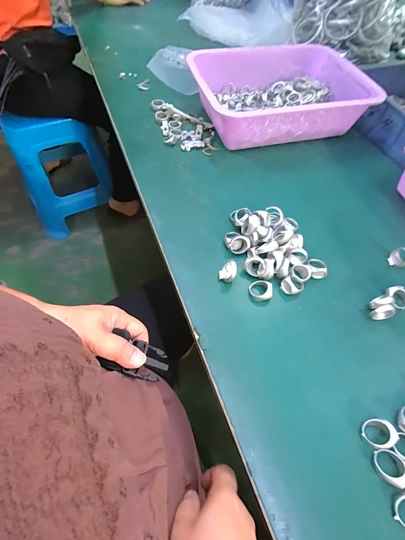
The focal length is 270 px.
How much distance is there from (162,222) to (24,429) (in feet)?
0.99

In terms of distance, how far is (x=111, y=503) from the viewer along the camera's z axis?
0.14m

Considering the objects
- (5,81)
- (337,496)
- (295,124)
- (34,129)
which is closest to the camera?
(337,496)

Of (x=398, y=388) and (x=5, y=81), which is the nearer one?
(x=398, y=388)

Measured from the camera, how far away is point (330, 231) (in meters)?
0.40

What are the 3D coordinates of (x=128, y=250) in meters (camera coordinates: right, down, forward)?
(-0.355, -0.094, 1.290)

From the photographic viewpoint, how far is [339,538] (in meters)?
0.22

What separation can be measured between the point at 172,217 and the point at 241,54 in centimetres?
36.8

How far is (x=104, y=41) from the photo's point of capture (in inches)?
26.76

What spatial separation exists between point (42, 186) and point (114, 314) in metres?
0.97

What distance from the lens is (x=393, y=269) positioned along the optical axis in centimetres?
36.0

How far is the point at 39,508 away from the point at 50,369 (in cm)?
5.8

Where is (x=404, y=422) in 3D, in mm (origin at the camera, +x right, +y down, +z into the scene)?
(188, 142, 253)

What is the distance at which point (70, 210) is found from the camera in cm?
117.1

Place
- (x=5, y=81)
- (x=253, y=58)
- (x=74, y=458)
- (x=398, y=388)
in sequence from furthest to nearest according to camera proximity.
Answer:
(x=5, y=81)
(x=253, y=58)
(x=398, y=388)
(x=74, y=458)

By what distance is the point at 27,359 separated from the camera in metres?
0.14

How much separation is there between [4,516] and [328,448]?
0.25m

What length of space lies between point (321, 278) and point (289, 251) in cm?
5.5

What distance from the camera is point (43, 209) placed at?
1.10m

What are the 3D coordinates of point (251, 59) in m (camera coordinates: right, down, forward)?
(0.092, -0.397, 0.511)

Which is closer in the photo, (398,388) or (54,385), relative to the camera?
(54,385)

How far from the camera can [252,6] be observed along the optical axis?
852 millimetres

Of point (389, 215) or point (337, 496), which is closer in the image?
point (337, 496)
